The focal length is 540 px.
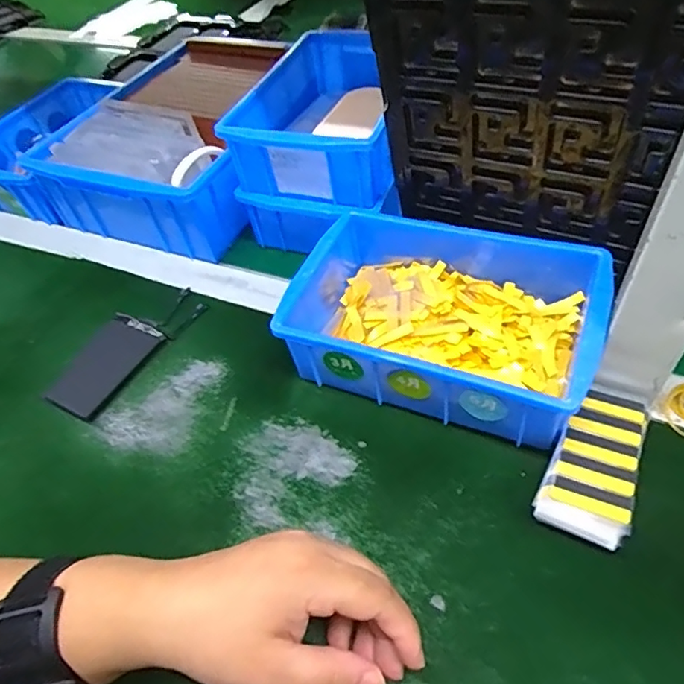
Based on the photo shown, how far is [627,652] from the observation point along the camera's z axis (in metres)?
0.268

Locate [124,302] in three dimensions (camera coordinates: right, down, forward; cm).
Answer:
(-19.4, -3.6, 48.5)

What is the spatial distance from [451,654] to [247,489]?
0.506ft

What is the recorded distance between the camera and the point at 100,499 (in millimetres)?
358

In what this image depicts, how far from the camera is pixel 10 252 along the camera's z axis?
56.5 cm

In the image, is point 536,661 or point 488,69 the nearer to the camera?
point 536,661

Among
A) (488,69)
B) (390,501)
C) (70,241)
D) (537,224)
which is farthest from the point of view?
(70,241)

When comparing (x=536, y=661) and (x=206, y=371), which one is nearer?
(x=536, y=661)

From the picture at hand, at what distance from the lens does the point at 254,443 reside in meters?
0.374

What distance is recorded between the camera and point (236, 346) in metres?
0.436

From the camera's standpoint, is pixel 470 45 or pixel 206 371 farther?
pixel 206 371

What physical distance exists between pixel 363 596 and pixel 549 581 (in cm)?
11.5

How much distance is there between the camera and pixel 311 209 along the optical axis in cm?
45.7

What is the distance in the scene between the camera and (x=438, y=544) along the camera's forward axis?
31.6 centimetres

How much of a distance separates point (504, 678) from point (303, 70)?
0.522 m

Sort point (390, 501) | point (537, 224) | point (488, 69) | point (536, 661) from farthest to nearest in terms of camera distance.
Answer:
point (537, 224) > point (390, 501) > point (488, 69) > point (536, 661)

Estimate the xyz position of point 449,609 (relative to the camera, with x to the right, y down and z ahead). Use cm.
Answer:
(5.8, 14.4, 29.2)

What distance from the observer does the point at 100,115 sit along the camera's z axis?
1.806 feet

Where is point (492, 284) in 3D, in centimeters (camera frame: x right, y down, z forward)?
(11.4, -4.4, 41.3)

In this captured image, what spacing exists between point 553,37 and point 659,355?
0.184 metres

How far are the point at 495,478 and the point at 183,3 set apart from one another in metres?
1.179

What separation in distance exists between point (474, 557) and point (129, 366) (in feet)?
0.950

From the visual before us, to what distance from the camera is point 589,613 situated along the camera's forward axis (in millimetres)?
281
